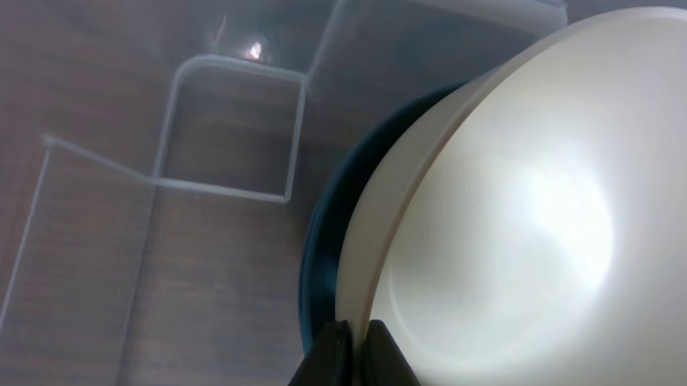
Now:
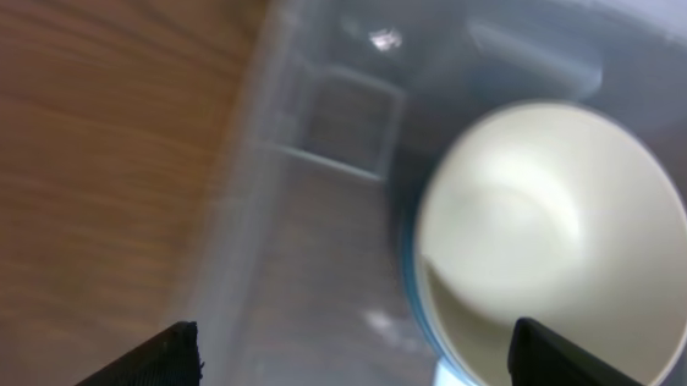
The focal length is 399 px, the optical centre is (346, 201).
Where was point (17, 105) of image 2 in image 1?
out of view
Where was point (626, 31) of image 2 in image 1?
out of view
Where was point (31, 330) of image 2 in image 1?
out of view
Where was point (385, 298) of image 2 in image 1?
hidden
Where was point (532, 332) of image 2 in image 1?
on the gripper
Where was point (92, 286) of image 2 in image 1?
out of view
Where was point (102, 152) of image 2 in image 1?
out of view
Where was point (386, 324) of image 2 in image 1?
out of view
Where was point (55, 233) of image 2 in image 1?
out of view
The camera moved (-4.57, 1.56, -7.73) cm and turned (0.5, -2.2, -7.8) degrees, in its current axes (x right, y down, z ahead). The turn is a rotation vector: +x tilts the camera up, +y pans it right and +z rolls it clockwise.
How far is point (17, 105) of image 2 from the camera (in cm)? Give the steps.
In image 1: out of view, so can't triangulate
Estimated depth ~ 25.5 cm
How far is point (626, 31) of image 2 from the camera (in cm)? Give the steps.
In image 1: out of view, so can't triangulate
Estimated depth ~ 37.2 cm
